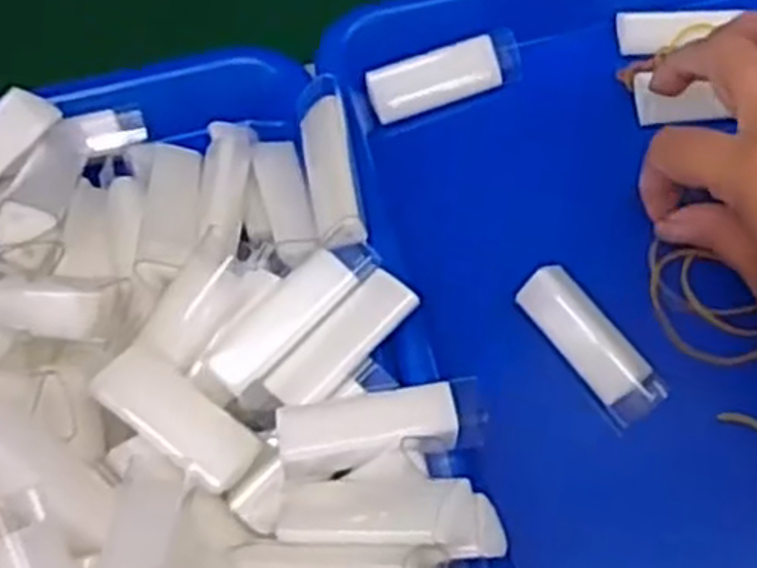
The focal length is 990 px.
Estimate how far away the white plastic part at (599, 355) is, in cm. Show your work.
Edge pixels: (532, 275), (649, 412)
Real span ≈ 6.7 cm
Span in the image = √((649 - 532)² + (412 - 275)²) = 180 px
Depth = focal length × real span / span in the image = 990 × 6.7 / 180 = 36.9 cm
